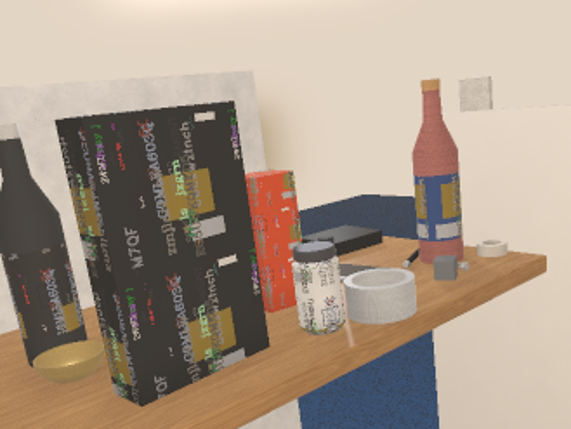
Is the bottle at (x=436, y=181) nearer to the point the photo was taken from than the bowl at (x=68, y=356)? True or false?
false
Could you estimate how far the box at (x=165, y=242) is from the camera in meters? Digits only.
0.666
What's the depth to pixel (x=157, y=303) in meters? Digits only.
0.662
Find the distance between pixel (x=157, y=303) and the bottle at (x=436, y=181). [meters] Digits only.
0.535
